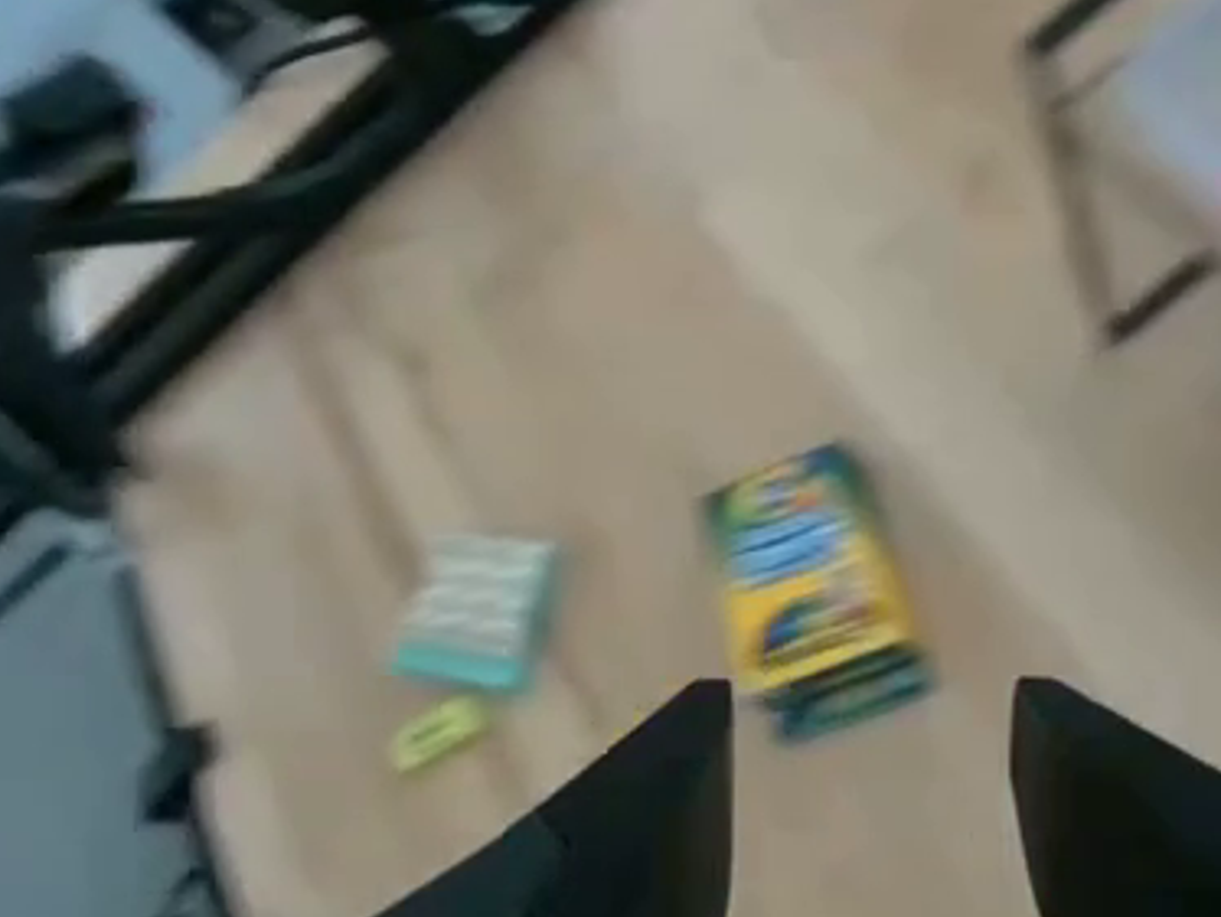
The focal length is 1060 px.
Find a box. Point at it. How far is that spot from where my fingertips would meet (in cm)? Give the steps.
Where the fingertips would meet: pixel (870, 718), depth ~ 10.9 cm
Box: pixel (824, 647), depth ~ 43.7 cm
Forward = object depth - fingertip depth = 43.7 - 10.9 = 32.8 cm
Right of the fingertips ~ 1.3 cm
Down from the fingertips ~ 2.7 cm
Distance = sqrt(forward**2 + right**2 + down**2) = sqrt(32.8**2 + 1.3**2 + 2.7**2) = 32.9 cm
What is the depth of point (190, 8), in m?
2.289
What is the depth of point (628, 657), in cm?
50.5
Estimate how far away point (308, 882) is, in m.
0.538
